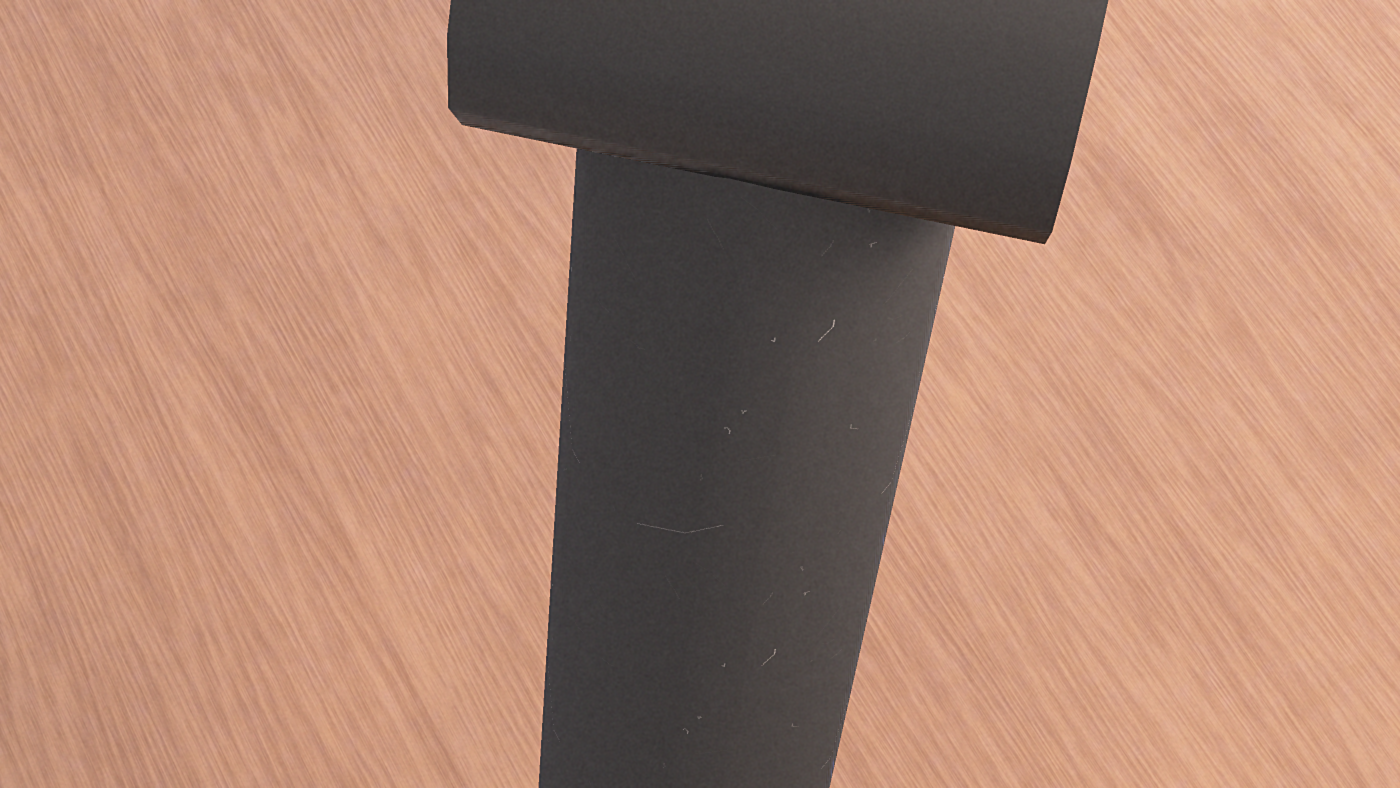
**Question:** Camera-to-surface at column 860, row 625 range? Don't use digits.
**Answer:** Eighty-five centimetres

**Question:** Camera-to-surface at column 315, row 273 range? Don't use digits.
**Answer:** One hundred forty-eight centimetres

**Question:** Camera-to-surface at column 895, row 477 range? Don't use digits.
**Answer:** Eighty centimetres

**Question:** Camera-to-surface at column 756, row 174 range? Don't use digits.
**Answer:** Sixty-four centimetres

